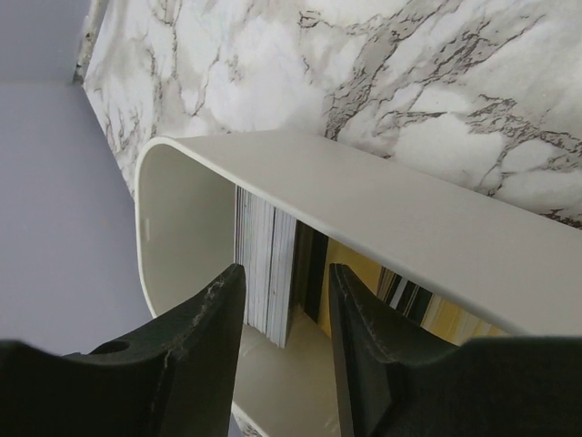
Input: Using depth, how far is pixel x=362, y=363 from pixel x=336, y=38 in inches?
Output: approx. 6.1 inches
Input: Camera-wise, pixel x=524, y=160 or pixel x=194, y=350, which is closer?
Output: pixel x=194, y=350
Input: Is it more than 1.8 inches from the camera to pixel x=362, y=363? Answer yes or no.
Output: yes
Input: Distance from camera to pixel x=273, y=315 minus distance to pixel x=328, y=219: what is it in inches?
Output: approx. 3.0 inches
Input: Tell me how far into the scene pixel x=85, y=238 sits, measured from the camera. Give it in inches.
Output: approx. 15.1 inches
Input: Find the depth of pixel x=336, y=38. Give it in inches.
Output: approx. 7.1 inches
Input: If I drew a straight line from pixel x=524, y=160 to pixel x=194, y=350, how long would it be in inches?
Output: approx. 5.1 inches
